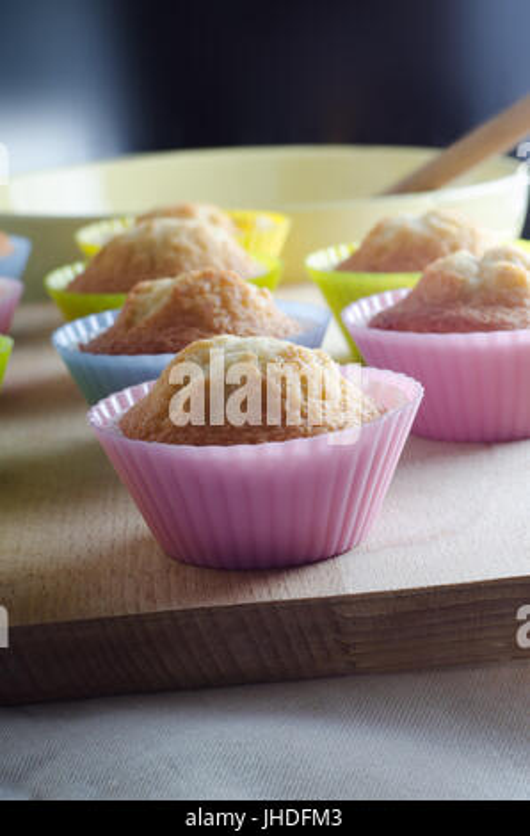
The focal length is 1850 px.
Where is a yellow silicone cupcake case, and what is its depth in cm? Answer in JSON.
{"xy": [118, 299], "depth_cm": 51.9}
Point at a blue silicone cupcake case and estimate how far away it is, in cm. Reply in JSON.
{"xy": [148, 365], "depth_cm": 45.7}
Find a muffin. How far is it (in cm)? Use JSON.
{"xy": [248, 395], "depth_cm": 39.4}
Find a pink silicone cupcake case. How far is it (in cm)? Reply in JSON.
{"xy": [264, 484], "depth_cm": 38.6}
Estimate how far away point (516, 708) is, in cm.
37.4
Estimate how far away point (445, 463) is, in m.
0.45
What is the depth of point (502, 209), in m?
0.61
